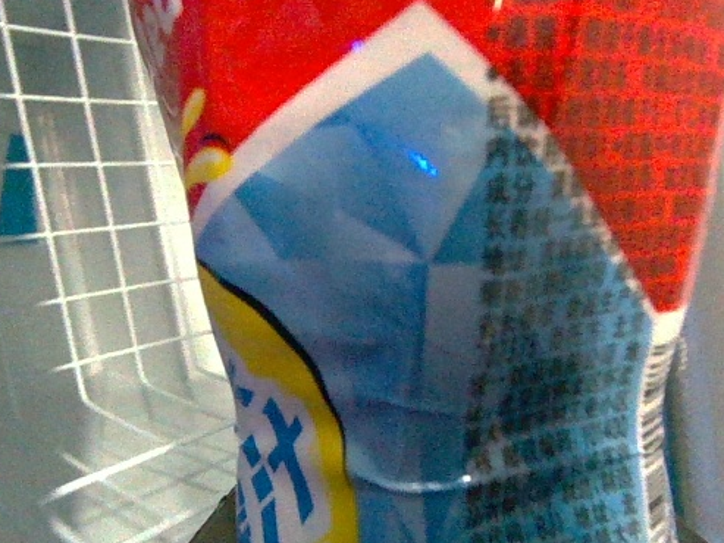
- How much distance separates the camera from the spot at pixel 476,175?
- 0.059 m
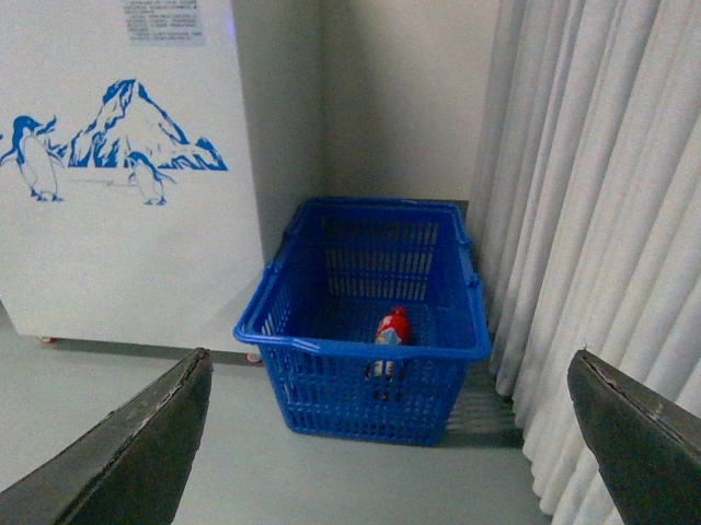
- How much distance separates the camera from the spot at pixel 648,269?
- 0.383 m
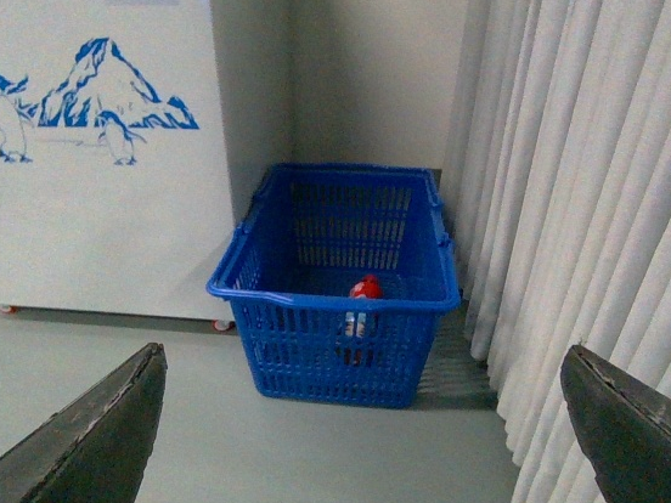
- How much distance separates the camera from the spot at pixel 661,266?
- 0.375 m
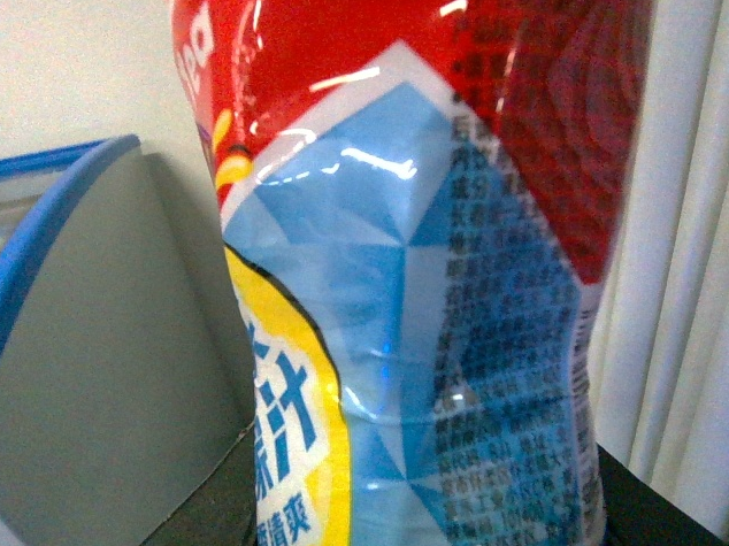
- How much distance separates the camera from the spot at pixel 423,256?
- 0.060 m
